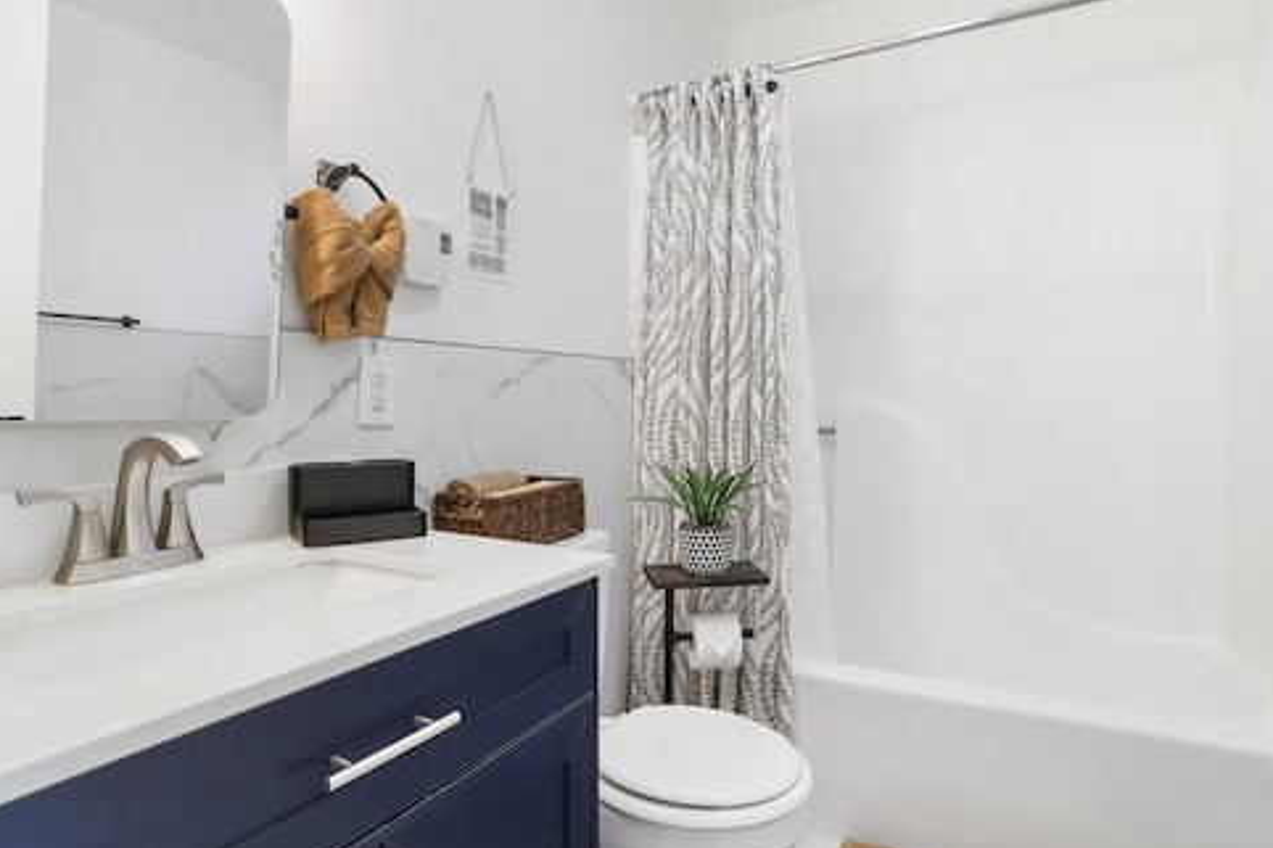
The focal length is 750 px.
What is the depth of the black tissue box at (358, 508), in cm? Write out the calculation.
Edge pixels: (289, 519), (424, 510)
Actual size ~ 22.5 cm
Size in pixels = sqrt((424 - 289)**2 + (519 - 510)**2) = 135 px
Distance from the camera = focal length * actual size / size in pixels = 750 * 22.5 / 135 = 125.0 cm
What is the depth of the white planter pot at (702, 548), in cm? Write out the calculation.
Edge pixels: (677, 552), (735, 552)
Actual size ~ 14.4 cm
Size in pixels = 735 - 677 = 58 px
Distance from the camera = focal length * actual size / size in pixels = 750 * 14.4 / 58 = 186.2 cm
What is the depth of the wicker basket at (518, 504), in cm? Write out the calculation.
Edge pixels: (432, 502), (585, 512)
Actual size ~ 31.0 cm
Size in pixels = sqrt((585 - 432)**2 + (512 - 502)**2) = 153 px
Distance from the camera = focal length * actual size / size in pixels = 750 * 31.0 / 153 = 152.0 cm
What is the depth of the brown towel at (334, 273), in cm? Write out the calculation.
Edge pixels: (314, 187), (343, 340)
Actual size ~ 26.3 cm
Size in pixels = sqrt((343 - 314)**2 + (340 - 187)**2) = 156 px
Distance from the camera = focal length * actual size / size in pixels = 750 * 26.3 / 156 = 126.4 cm
